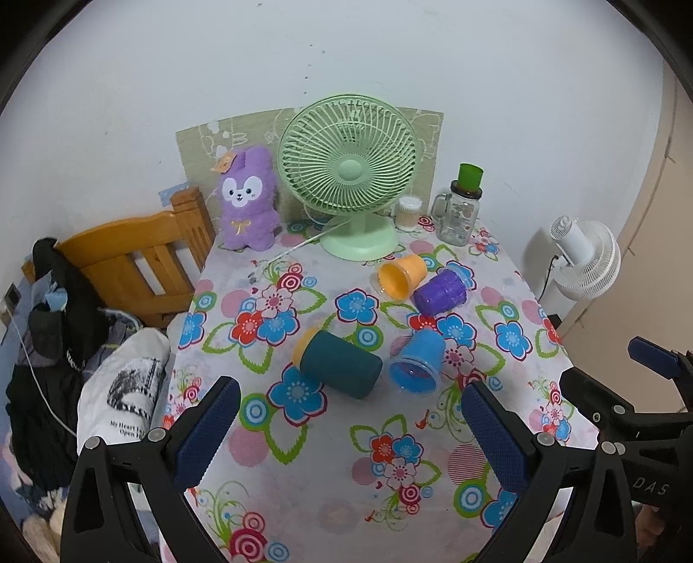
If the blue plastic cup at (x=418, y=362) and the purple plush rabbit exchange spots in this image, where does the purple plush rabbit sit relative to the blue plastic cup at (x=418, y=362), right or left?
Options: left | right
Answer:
right
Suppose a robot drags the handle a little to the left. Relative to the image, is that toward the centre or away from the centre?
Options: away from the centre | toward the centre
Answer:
toward the centre
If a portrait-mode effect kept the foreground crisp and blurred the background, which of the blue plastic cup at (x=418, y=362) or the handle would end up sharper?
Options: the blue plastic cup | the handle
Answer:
the blue plastic cup
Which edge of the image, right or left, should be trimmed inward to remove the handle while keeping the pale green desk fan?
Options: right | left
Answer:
right
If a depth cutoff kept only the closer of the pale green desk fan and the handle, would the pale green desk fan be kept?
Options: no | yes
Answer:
yes
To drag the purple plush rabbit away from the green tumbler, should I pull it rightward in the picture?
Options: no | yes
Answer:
no
